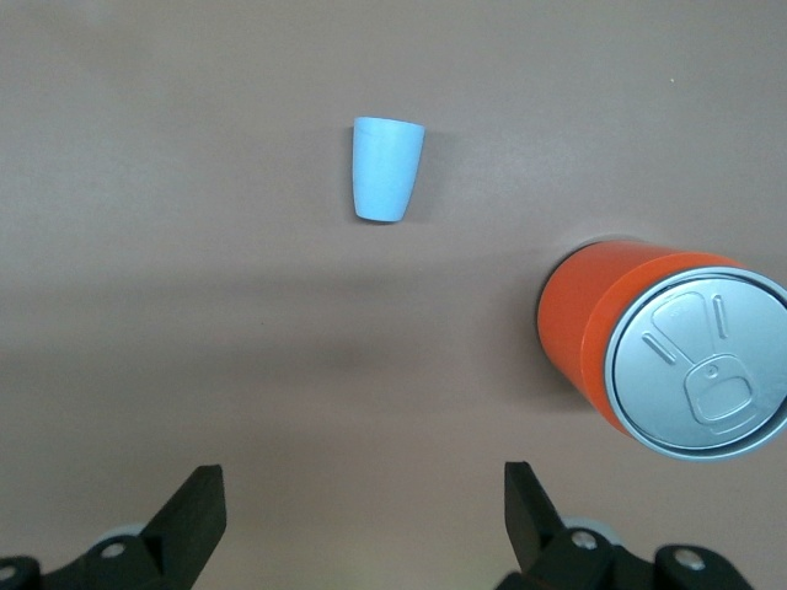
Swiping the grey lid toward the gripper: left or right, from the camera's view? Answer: Left.
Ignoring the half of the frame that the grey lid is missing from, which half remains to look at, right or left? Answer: Right.
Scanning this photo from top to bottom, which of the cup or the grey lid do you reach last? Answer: The grey lid.
